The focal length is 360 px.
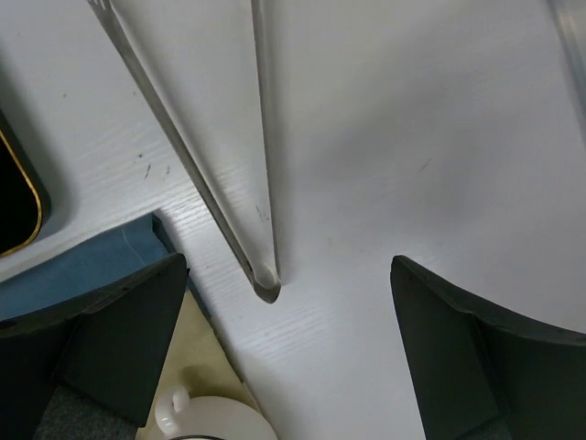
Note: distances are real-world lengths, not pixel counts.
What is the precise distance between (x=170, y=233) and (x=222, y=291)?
5.8 centimetres

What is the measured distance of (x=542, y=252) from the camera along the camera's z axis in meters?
0.27

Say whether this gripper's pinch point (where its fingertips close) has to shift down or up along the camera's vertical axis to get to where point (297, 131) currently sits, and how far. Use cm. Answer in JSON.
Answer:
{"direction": "up", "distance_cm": 7.9}

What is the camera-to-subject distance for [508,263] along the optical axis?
0.885 ft

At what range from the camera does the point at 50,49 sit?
9.39 inches

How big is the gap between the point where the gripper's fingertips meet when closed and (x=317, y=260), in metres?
0.12

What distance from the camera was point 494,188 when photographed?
259 mm

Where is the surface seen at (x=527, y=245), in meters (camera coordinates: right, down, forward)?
(0.170, 0.021, 0.267)

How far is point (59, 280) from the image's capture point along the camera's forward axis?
0.26 metres

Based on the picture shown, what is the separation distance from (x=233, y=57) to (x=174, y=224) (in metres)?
0.12

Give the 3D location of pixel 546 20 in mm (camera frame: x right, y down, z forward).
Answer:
(164, -132, 238)

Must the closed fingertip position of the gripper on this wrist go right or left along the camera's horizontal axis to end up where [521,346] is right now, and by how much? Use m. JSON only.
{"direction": "right", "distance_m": 0.043}

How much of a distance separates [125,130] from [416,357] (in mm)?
233

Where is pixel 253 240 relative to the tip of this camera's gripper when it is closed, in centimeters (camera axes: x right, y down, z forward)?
(-2.9, -0.2, 11.6)

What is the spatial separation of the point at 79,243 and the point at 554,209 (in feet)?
1.15

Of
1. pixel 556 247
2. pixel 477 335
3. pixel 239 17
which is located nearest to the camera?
pixel 477 335

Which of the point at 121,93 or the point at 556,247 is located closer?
the point at 121,93

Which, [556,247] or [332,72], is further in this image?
[556,247]

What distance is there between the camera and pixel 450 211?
0.859ft

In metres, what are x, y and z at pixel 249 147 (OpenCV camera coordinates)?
(-0.036, -0.049, 0.252)

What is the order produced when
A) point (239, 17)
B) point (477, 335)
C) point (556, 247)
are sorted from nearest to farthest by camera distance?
point (477, 335)
point (239, 17)
point (556, 247)

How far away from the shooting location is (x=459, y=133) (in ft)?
0.82

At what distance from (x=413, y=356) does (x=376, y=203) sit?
0.499 ft

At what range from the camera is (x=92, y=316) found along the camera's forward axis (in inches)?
3.35

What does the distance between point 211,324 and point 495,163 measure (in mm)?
239

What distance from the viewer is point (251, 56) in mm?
241

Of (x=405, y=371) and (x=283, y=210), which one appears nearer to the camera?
(x=283, y=210)
